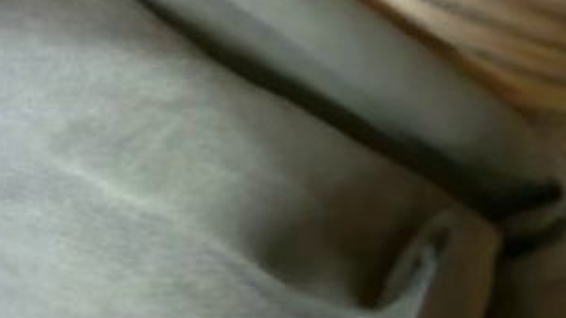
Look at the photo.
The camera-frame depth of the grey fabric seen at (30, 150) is 124 millimetres.
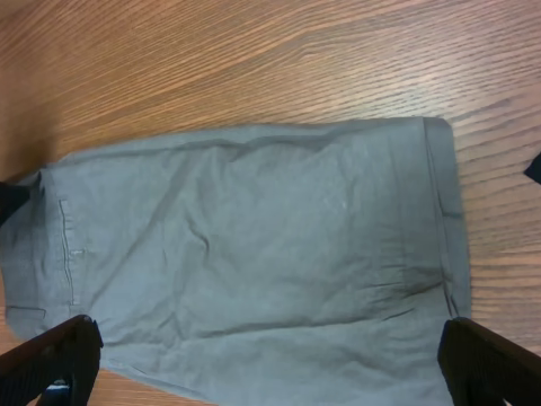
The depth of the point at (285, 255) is 347 millimetres.
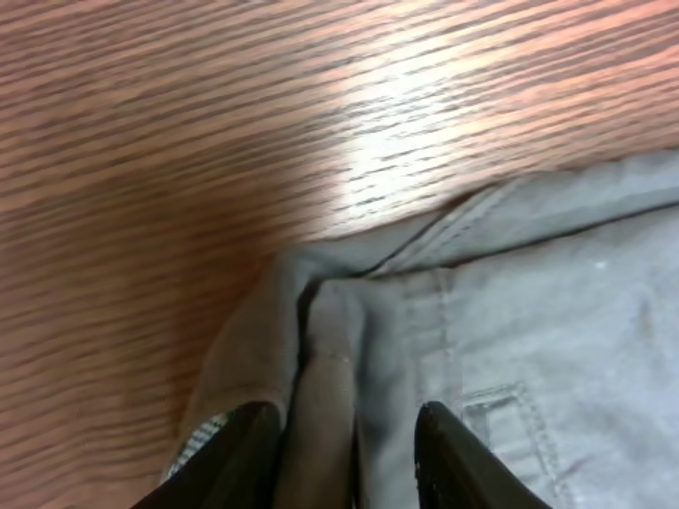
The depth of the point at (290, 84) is 127 millimetres.
